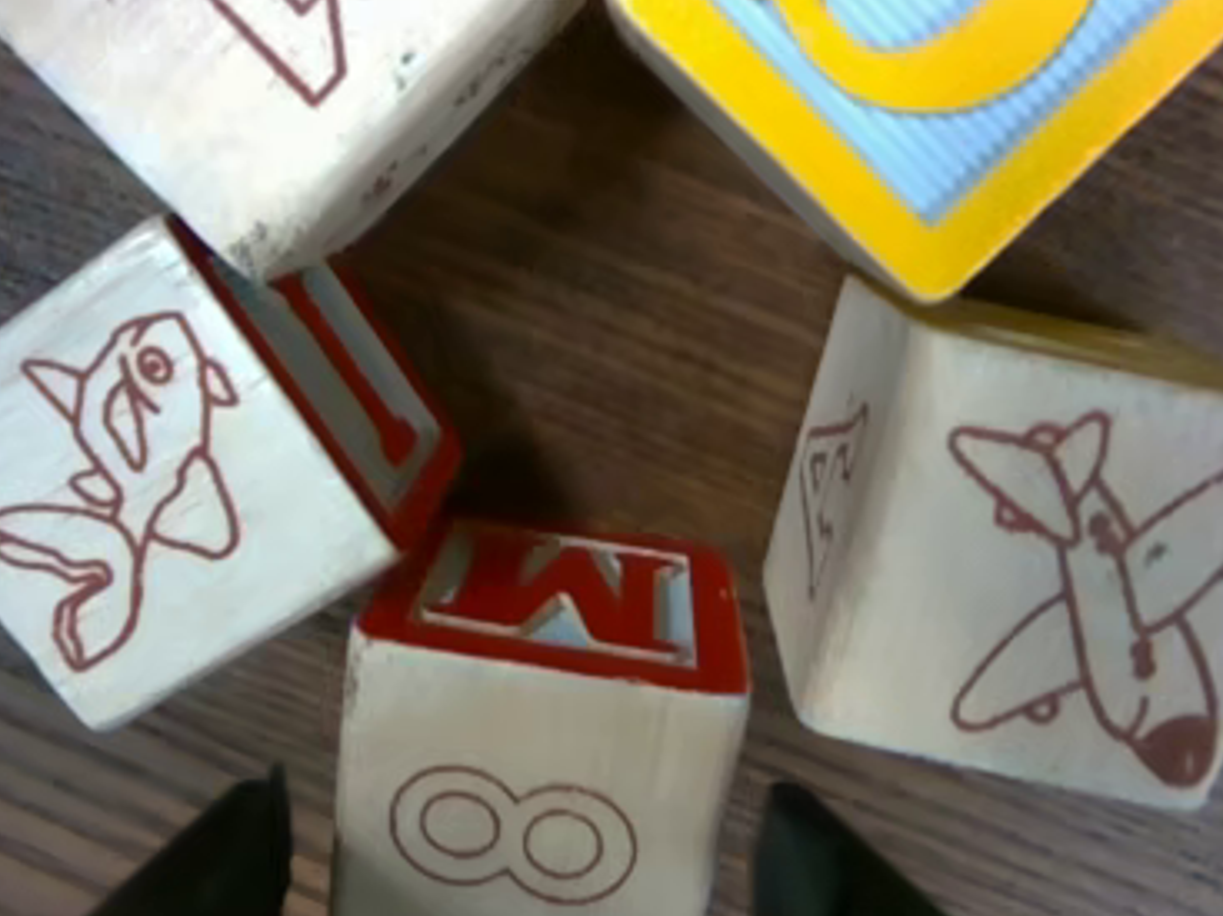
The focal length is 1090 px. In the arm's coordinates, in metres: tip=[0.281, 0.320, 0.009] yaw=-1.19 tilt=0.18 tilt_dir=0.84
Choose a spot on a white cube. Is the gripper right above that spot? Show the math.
White cube: pixel (174, 461)
Where the gripper would land: (520, 833)
Error right in the image: about -0.023 m
Error up in the image: about 0.036 m
Image right, in the arm's axes = (cos(yaw), sin(yaw)) = (cos(-1.19), sin(-1.19)) = (0.372, -0.928)
Image up, in the arm's axes = (-sin(yaw), cos(yaw)) = (0.928, 0.372)
Move = error right * image right + error up * image up = -0.023 * (0.372, -0.928) + 0.036 * (0.928, 0.372) = (0.025, 0.035) m
New position = tip + move = (0.281, 0.320) + (0.025, 0.035) = (0.306, 0.355) m
Distance to move = sqrt(0.025^2 + 0.035^2) = 0.043 m
Lined up (within 0.02 m)? 0.043 >= 0.02, so no
